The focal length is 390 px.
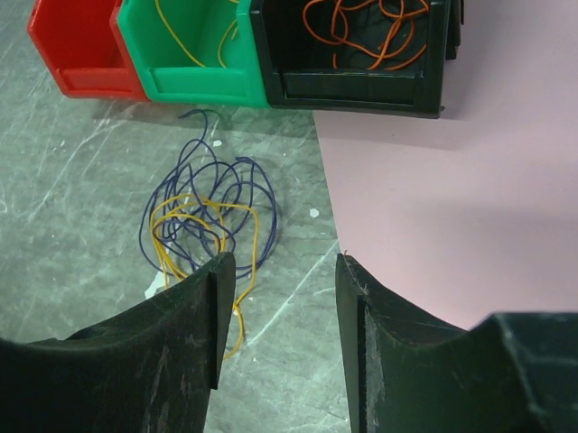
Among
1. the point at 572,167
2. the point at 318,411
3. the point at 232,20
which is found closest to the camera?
the point at 572,167

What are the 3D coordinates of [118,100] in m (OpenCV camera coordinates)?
(-0.175, -0.119, 0.405)

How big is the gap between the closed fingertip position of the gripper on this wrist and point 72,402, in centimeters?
10.3

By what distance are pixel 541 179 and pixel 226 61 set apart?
26.8 centimetres

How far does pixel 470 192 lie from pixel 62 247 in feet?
1.234

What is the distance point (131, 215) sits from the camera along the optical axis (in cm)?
36.5

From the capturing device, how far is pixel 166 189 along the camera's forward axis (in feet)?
1.049

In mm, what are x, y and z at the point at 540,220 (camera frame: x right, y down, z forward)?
(148, 2, 225)

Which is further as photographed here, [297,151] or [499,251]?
[297,151]

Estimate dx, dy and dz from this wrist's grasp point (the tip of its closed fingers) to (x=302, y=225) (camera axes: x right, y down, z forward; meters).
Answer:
(0.012, -0.012, 0.140)

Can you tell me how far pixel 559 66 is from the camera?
0.780 feet

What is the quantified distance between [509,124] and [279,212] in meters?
0.168

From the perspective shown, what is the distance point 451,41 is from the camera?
24.1 cm

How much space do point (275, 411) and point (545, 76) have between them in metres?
0.283

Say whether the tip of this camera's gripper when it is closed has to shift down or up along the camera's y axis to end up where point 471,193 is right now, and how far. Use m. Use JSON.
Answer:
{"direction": "up", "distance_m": 0.033}

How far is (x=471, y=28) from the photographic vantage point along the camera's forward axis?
0.871 ft

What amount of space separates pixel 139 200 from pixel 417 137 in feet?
0.819

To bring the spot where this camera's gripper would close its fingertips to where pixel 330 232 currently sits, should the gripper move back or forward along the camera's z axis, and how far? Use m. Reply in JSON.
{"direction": "forward", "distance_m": 0.130}

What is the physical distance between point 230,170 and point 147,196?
9.0 centimetres

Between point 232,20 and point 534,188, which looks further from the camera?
point 232,20

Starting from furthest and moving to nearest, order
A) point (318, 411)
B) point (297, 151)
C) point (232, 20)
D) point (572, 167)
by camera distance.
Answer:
point (232, 20), point (297, 151), point (318, 411), point (572, 167)

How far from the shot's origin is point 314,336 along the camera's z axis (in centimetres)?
26.9

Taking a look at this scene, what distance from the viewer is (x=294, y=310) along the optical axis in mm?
279

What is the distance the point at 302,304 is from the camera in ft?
0.912

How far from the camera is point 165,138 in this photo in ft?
1.202

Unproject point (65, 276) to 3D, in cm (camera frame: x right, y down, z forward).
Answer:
(-21.8, 5.8, 38.5)

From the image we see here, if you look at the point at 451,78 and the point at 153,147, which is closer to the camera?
the point at 451,78
